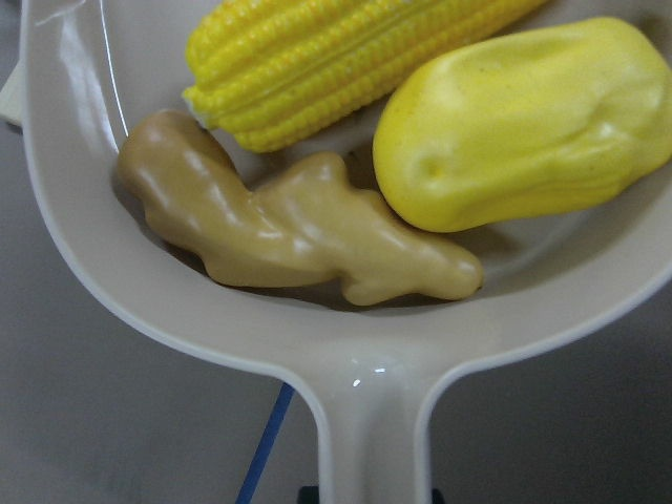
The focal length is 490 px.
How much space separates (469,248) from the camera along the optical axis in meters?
0.17

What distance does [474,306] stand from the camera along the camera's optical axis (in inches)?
6.34

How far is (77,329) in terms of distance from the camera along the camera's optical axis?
0.39 meters

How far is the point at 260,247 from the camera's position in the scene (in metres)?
0.16

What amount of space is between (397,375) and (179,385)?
10.74 inches

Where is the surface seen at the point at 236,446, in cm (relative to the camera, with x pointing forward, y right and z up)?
(35.7, -7.3, -14.0)

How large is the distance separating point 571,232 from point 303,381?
0.339 ft

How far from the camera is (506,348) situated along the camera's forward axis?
135mm

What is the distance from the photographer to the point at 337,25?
0.15 m

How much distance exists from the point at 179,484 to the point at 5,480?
0.14 metres

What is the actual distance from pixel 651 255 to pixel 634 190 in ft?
0.09

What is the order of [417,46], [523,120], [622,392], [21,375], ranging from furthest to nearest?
1. [21,375]
2. [622,392]
3. [417,46]
4. [523,120]

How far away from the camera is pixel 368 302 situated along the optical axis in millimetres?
166

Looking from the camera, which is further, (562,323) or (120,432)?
(120,432)

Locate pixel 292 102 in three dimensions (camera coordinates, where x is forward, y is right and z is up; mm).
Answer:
(163, -15, 51)

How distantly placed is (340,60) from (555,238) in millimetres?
95

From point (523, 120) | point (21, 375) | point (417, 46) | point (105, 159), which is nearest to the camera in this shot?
point (523, 120)

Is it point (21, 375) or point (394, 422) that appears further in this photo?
point (21, 375)

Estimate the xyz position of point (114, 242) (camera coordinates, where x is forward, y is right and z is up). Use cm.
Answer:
(16.6, -7.5, 0.4)

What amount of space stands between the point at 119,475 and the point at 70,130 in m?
0.28

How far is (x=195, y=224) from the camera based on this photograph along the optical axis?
0.543 feet

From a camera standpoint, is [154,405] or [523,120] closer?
[523,120]

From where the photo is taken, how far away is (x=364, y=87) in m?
0.16
